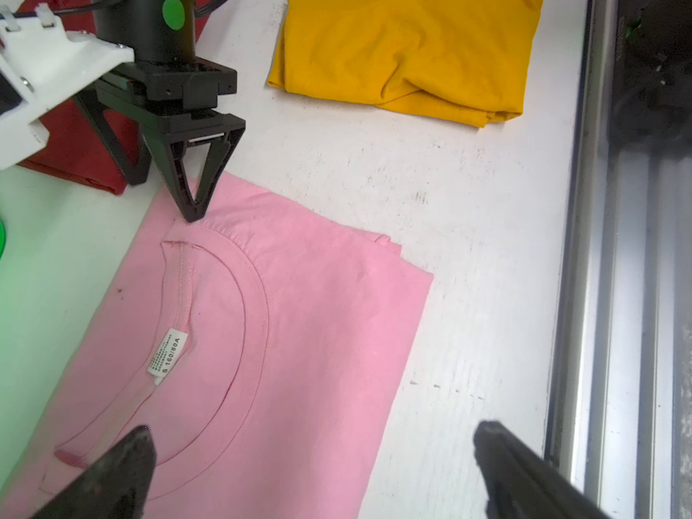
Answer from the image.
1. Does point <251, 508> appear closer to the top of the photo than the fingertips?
No.
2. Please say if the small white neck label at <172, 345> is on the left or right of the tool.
Left.
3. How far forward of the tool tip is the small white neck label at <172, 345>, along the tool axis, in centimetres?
Approximately 12.4 cm.
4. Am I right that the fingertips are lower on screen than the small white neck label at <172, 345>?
Yes.
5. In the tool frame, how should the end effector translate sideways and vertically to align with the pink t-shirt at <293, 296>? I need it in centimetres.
Left 1.9 cm, then down 5.3 cm.
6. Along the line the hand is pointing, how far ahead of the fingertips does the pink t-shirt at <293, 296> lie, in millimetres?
Approximately 147 mm.
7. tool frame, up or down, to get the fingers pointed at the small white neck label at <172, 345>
Down.
